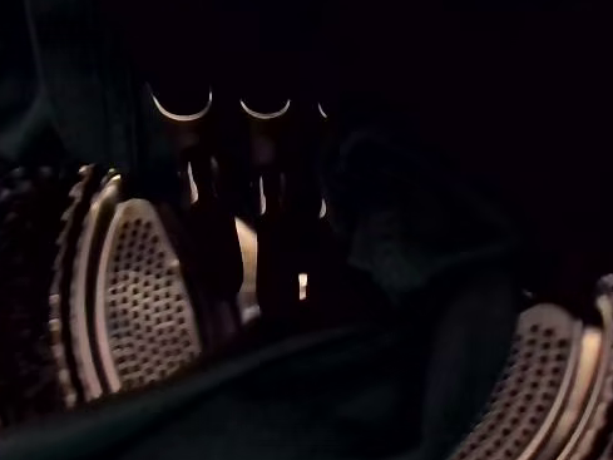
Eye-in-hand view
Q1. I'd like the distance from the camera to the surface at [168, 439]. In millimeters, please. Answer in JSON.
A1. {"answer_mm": 79}

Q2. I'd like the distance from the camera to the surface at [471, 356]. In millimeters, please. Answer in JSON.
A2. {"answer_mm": 89}

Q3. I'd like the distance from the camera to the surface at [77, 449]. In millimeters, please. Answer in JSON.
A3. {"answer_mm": 78}

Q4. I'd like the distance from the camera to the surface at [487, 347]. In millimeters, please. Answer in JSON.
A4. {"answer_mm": 91}

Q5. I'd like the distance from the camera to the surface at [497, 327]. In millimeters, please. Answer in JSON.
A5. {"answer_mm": 92}

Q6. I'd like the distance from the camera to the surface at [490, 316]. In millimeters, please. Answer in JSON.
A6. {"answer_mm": 92}

